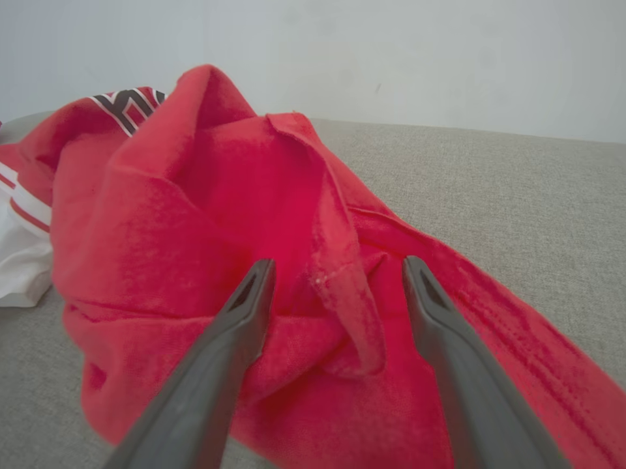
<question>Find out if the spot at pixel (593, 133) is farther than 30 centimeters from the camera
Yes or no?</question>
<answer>Yes</answer>
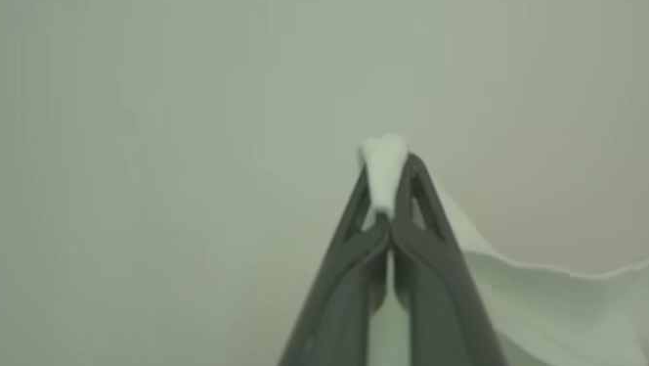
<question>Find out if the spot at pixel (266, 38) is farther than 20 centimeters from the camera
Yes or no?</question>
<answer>Yes</answer>
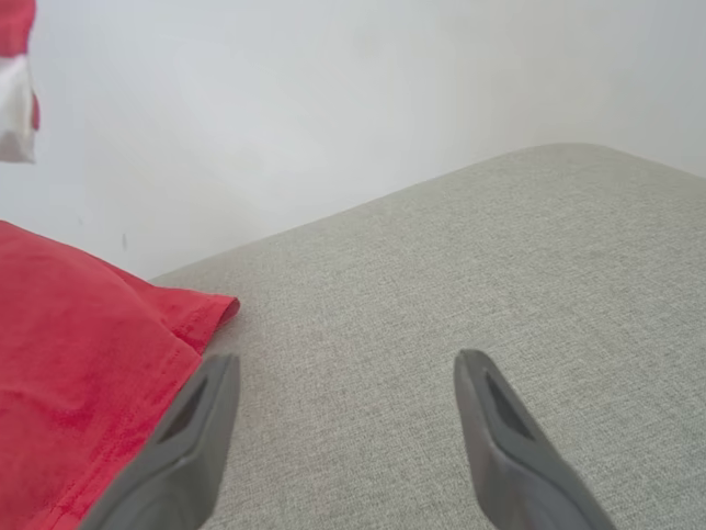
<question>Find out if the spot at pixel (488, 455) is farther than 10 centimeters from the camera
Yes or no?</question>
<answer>No</answer>
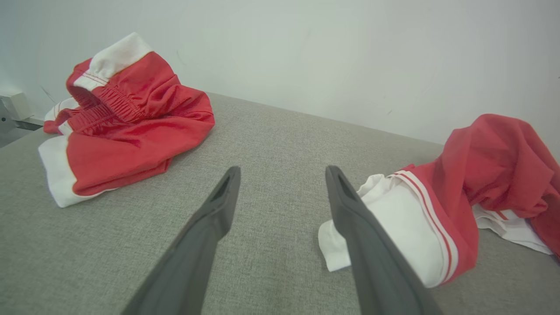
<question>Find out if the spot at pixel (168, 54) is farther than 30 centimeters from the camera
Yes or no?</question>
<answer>Yes</answer>
